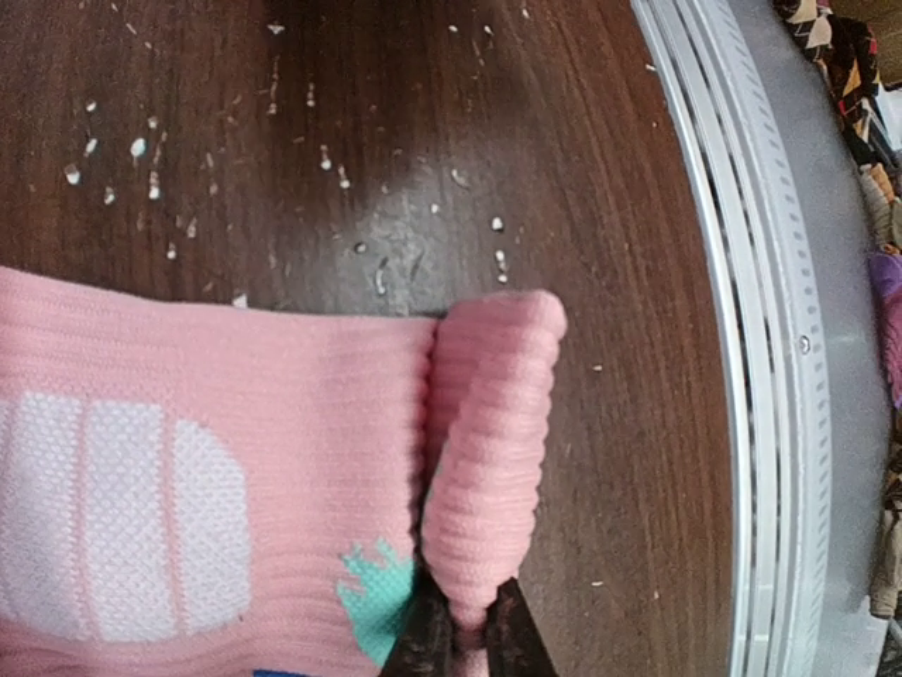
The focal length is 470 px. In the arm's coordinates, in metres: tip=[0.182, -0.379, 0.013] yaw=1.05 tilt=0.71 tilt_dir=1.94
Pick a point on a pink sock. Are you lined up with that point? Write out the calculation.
Pink sock: pixel (212, 466)
Spot straight below the gripper: (445, 582)
Gap right in the image ≈ -0.051 m
Gap up in the image ≈ 0.032 m
Image right, in the arm's axes = (cos(yaw), sin(yaw)) = (cos(1.05), sin(1.05)) = (0.498, 0.867)
Image up, in the arm's axes = (-sin(yaw), cos(yaw)) = (-0.867, 0.498)
Move = gap right * image right + gap up * image up = -0.051 * (0.498, 0.867) + 0.032 * (-0.867, 0.498) = (-0.053, -0.028) m
Goal = tip + move = (0.182, -0.379) + (-0.053, -0.028) = (0.129, -0.407) m
Length of the move = sqrt((-0.053)^2 + (-0.028)^2) = 0.060 m
Lined up (within 0.02 m)? 0.060 >= 0.02, so no
